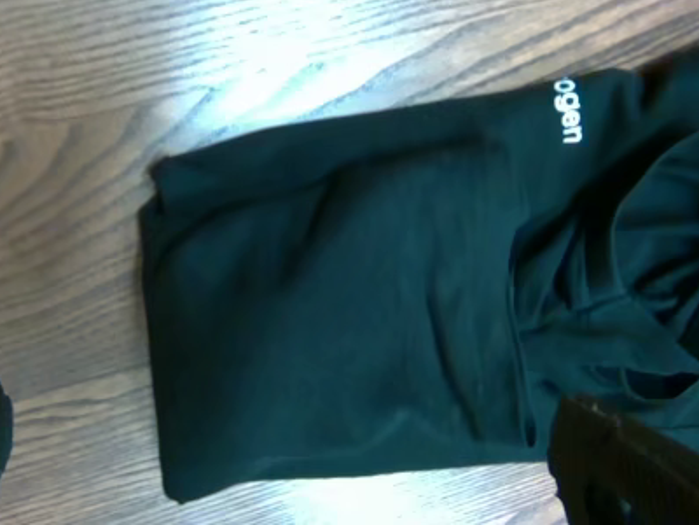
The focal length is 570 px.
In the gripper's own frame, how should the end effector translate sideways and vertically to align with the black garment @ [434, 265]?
Right: 2.6 in, down: 2.3 in.
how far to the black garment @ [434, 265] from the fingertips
6.6 in.
